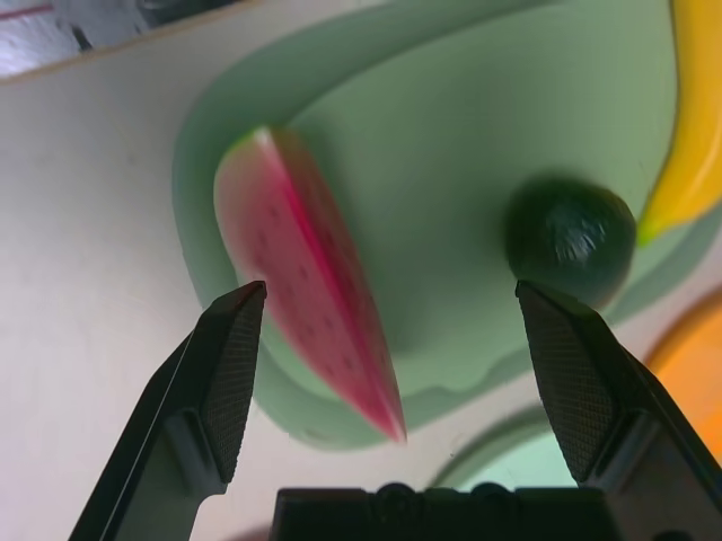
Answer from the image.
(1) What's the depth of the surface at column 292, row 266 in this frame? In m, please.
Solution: about 0.170 m
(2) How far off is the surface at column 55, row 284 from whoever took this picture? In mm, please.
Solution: about 172 mm
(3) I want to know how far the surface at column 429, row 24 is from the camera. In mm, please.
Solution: about 183 mm
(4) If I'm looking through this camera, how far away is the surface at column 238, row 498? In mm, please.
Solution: about 238 mm
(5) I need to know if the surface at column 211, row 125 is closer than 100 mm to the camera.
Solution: no
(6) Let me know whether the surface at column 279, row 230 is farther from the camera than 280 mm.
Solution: no
